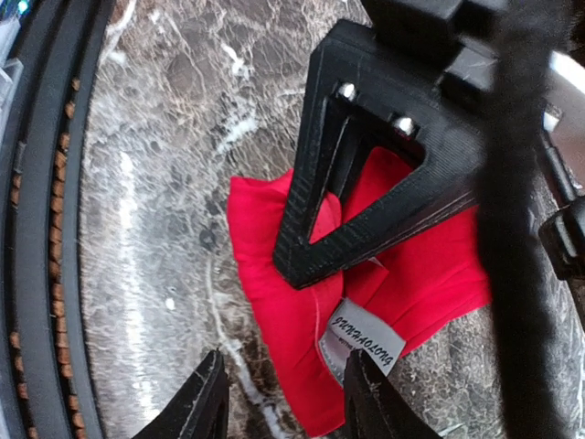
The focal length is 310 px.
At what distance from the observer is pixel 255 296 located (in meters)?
0.108

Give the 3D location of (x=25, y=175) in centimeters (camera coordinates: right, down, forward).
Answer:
(-13.6, -2.3, 12.5)

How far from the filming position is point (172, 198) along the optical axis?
13.7 cm

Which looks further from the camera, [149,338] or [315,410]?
[149,338]

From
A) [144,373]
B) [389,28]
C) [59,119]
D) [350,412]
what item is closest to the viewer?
[389,28]

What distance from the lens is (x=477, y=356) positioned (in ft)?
0.473

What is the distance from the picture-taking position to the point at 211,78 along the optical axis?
158 millimetres

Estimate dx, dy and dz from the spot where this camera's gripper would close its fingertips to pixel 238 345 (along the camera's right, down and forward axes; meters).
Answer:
(-0.020, 0.002, 0.032)

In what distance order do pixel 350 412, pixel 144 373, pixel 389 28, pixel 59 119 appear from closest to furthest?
1. pixel 389 28
2. pixel 350 412
3. pixel 144 373
4. pixel 59 119

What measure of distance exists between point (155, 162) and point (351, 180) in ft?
0.298

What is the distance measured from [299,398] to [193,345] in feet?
0.168

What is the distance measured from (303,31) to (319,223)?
14.5 cm

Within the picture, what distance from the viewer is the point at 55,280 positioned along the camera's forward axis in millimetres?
118

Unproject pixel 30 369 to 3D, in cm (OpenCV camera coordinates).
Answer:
(-11.9, 7.0, 10.2)

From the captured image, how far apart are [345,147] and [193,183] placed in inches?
2.81

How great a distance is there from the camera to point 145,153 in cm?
14.0

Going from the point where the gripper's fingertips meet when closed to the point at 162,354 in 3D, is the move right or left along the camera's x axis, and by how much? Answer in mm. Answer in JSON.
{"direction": "left", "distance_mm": 52}

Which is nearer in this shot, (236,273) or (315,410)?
(315,410)

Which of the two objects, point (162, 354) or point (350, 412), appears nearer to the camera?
point (350, 412)

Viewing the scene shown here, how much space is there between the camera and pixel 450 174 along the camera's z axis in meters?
0.071

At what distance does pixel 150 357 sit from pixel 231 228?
0.222ft

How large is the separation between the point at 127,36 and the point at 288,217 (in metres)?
0.160

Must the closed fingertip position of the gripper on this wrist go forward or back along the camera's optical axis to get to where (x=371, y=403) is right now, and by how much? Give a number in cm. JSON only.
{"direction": "back", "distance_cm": 2.4}

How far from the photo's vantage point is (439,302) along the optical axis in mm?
126

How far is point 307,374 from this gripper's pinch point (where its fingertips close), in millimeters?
9

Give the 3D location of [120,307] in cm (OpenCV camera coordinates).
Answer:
(-7.1, 3.8, 12.0)

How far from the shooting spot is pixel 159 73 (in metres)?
0.154
